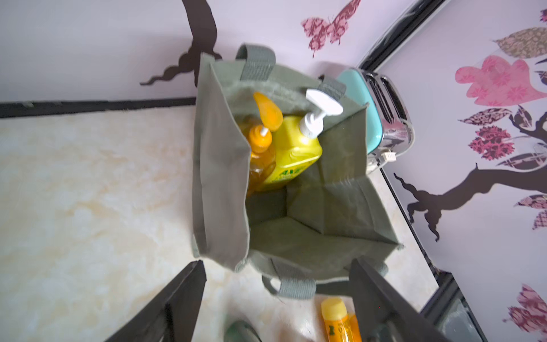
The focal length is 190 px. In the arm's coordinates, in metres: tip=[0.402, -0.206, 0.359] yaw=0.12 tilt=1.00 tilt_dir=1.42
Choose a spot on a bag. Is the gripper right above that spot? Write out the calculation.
Bag: pixel (302, 228)
Spot straight below the gripper: (235, 270)
Gap right in the image: about 0.180 m
Gap up in the image: about 0.075 m
Image right, in the arm's axes = (cos(yaw), sin(yaw)) = (cos(0.12), sin(0.12)) = (0.993, 0.120)
Image up, in the arm's axes = (-sin(yaw), cos(yaw)) = (-0.120, 0.993)
Move = gap right * image right + gap up * image up = 0.180 * (0.993, 0.120) + 0.075 * (-0.120, 0.993) = (0.170, 0.096) m
Goal = tip + move = (0.402, -0.206) + (0.170, 0.096) = (0.572, -0.110) m
Length of the move = sqrt(0.170^2 + 0.096^2) = 0.195 m
Lined up (within 0.02 m)? 0.195 >= 0.02, so no
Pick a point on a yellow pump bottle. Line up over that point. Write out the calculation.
Yellow pump bottle: pixel (259, 134)
Spot straight below the gripper: (235, 270)
Gap right in the image: about 0.021 m
Gap up in the image: about 0.154 m
Image right, in the arm's axes = (cos(yaw), sin(yaw)) = (cos(0.12), sin(0.12)) = (0.993, 0.120)
Image up, in the arm's axes = (-sin(yaw), cos(yaw)) = (-0.120, 0.993)
Move = gap right * image right + gap up * image up = 0.021 * (0.993, 0.120) + 0.154 * (-0.120, 0.993) = (0.002, 0.155) m
Goal = tip + move = (0.402, -0.206) + (0.002, 0.155) = (0.404, -0.051) m
Length of the move = sqrt(0.002^2 + 0.155^2) = 0.155 m
Lined up already (within 0.02 m)? 0.155 >= 0.02, so no
